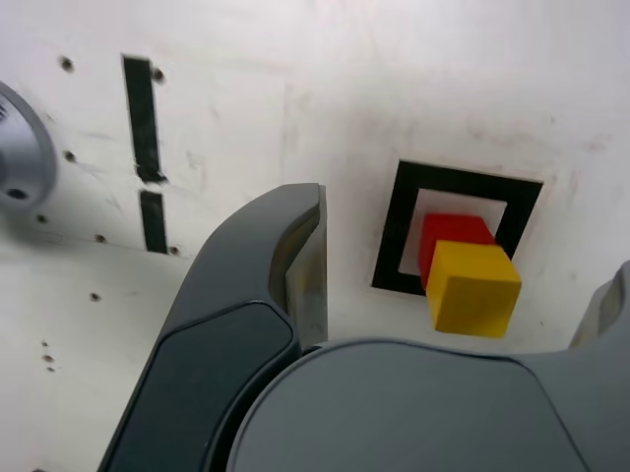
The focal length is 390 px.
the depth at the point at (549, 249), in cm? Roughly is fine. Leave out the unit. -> 27
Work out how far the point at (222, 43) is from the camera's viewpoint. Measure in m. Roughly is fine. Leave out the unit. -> 0.24
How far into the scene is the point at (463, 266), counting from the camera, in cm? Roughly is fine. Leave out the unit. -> 21
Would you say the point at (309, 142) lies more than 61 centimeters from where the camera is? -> No
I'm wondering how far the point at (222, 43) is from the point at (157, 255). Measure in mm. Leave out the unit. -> 174
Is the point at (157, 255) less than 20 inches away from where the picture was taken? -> Yes
